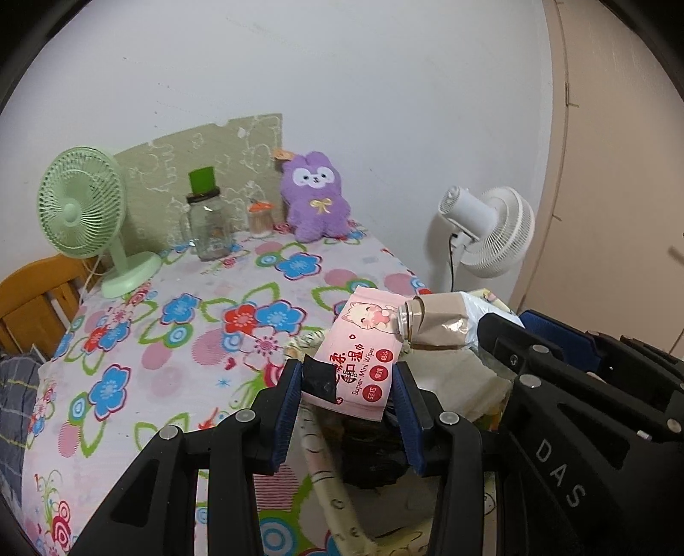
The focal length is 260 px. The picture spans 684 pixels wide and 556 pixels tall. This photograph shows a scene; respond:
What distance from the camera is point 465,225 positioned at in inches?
25.30

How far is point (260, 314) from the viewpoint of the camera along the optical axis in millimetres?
354

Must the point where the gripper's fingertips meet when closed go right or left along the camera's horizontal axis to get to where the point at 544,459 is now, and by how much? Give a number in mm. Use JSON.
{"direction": "right", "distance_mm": 41}

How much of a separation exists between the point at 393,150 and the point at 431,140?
0.13 m

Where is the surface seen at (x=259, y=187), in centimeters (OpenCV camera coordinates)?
(-20.6, -26.9, 57.3)

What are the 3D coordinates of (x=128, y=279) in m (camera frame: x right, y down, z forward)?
(-0.448, -0.041, 0.409)

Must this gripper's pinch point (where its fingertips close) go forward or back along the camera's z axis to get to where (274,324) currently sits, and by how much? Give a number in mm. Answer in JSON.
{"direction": "forward", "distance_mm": 207}

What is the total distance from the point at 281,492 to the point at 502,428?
192 mm

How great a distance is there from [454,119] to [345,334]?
80.6 centimetres

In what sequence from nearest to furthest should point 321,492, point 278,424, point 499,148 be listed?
1. point 278,424
2. point 321,492
3. point 499,148

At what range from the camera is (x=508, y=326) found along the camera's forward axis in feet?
0.33

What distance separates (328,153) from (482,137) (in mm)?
538

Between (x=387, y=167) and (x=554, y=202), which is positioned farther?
(x=554, y=202)

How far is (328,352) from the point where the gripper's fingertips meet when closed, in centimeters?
1.3

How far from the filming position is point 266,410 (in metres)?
0.08

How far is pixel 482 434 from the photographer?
6.4 cm

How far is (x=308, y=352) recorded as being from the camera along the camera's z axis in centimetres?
18.2

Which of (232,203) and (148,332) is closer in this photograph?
(148,332)

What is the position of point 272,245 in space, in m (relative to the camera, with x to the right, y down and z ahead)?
(-0.153, -0.114, 0.533)

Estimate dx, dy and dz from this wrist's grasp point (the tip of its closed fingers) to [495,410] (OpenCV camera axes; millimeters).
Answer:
(116, 51, 34)

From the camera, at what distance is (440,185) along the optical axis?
734 mm

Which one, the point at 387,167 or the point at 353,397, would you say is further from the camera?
the point at 387,167

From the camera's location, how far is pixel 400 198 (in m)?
0.72

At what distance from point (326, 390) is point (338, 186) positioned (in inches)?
20.48

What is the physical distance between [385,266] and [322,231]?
16.3cm

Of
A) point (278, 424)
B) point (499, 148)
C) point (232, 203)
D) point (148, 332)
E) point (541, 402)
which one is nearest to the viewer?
point (541, 402)

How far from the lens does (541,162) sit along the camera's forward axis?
2.488 ft
